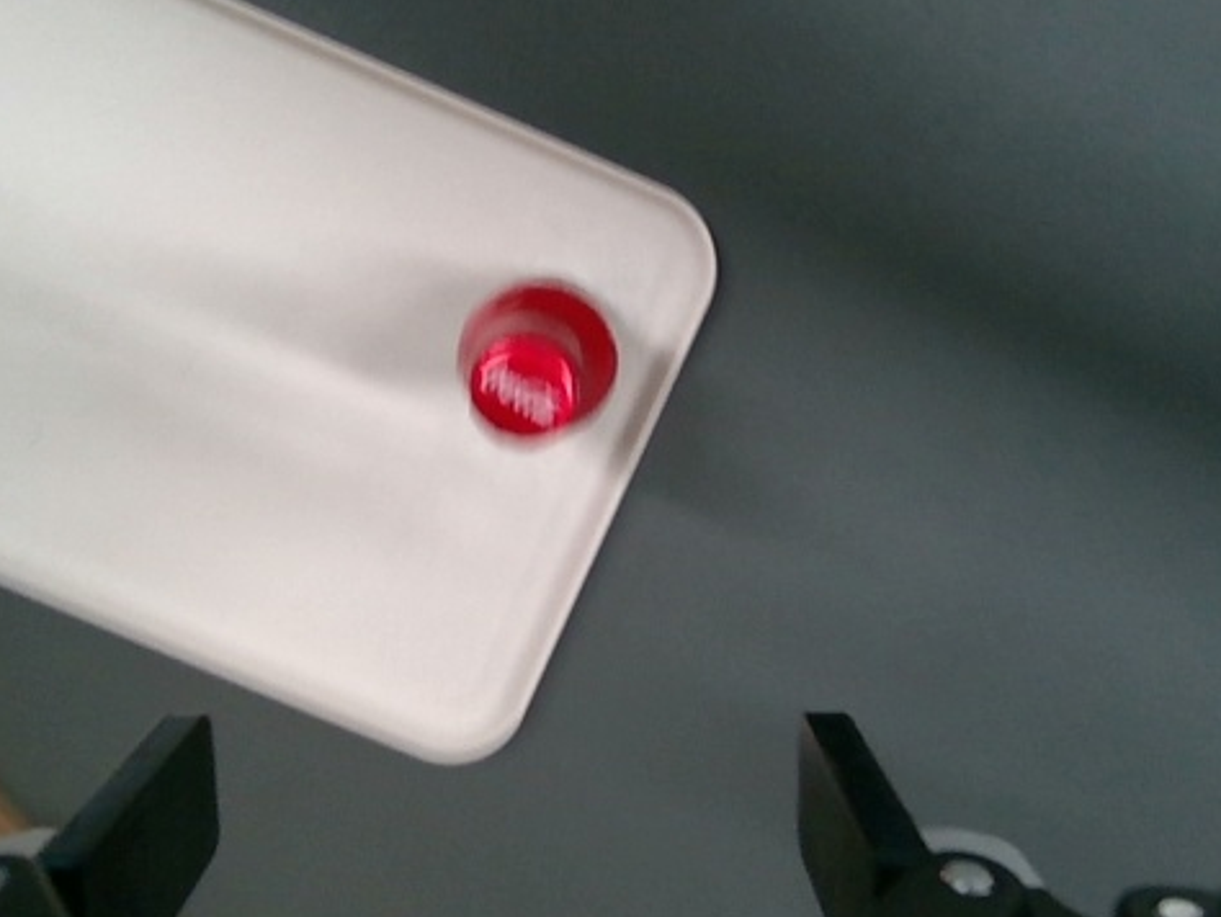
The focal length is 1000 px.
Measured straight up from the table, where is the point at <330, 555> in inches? 0.0
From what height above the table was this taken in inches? 16.8
